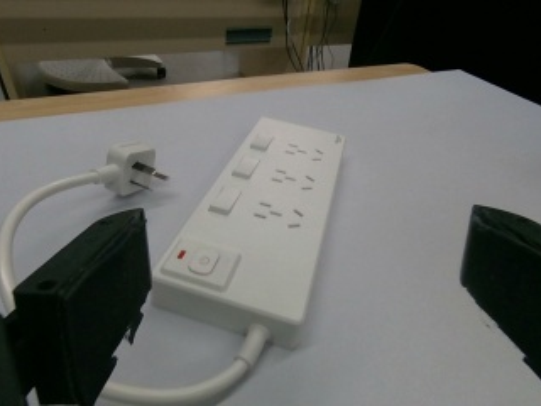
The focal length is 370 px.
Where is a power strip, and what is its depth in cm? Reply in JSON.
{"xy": [234, 274], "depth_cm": 20.5}
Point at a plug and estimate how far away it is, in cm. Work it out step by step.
Pixel: (132, 156)
Endpoints: (124, 143), (139, 190)
Size in the image = sqrt((139 - 124)^2 + (190 - 143)^2) = 49 px
True size ≈ 3.6 cm
Distance from the camera = focal length * true size / size in the image = 370 * 3.6 / 49 = 27.2 cm
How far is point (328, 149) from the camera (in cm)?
32.3
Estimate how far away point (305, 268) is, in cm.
21.5
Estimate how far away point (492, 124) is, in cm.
46.8
